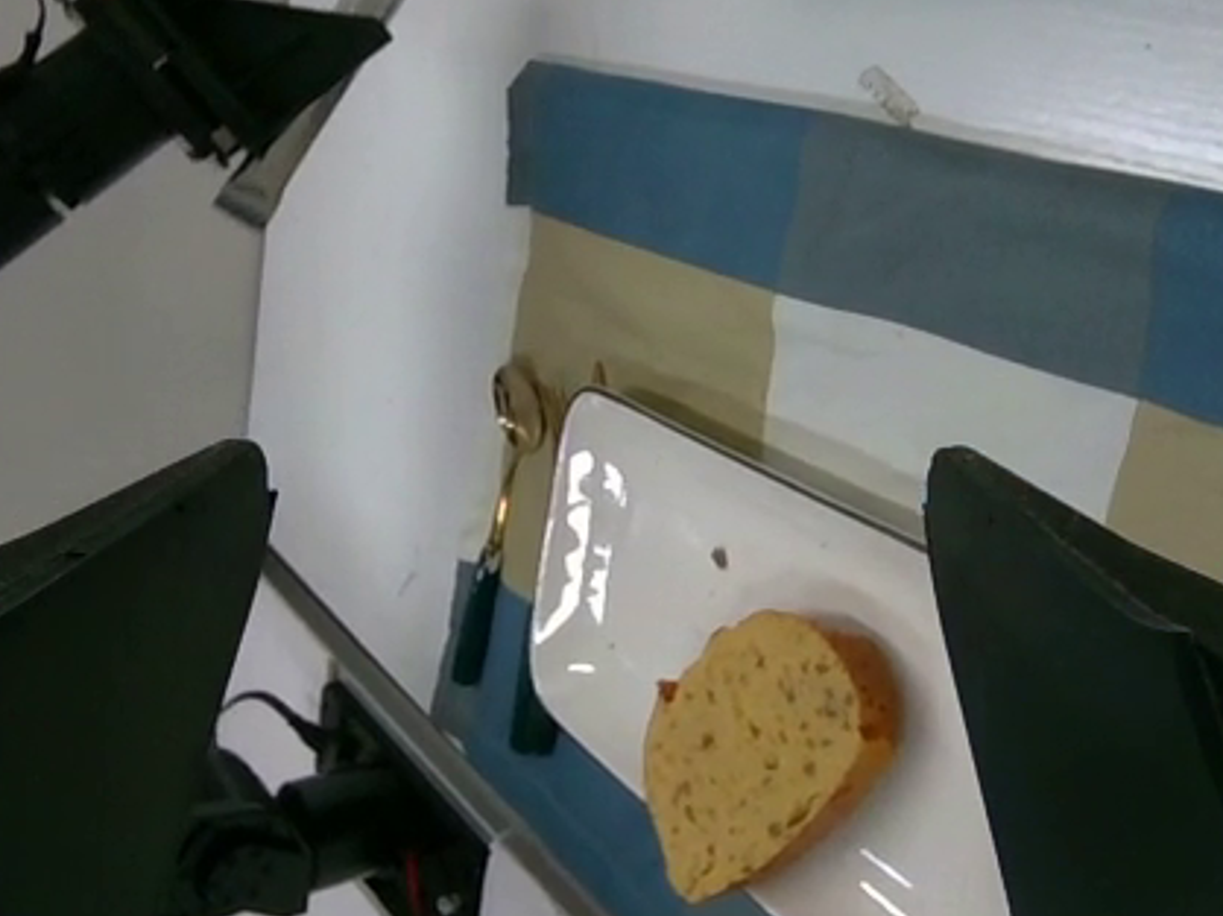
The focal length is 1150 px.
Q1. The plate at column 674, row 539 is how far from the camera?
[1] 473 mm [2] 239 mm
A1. 1

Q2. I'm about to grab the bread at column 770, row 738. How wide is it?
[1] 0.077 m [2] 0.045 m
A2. 1

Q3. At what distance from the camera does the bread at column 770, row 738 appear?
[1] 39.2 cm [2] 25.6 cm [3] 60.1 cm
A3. 1

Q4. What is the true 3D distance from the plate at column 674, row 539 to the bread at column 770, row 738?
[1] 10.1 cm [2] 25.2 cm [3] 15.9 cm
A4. 1

